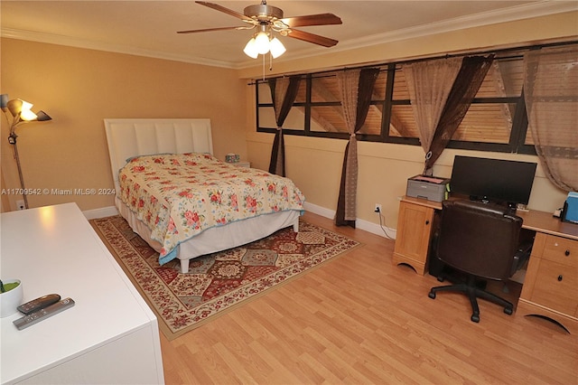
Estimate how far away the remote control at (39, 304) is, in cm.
101.1
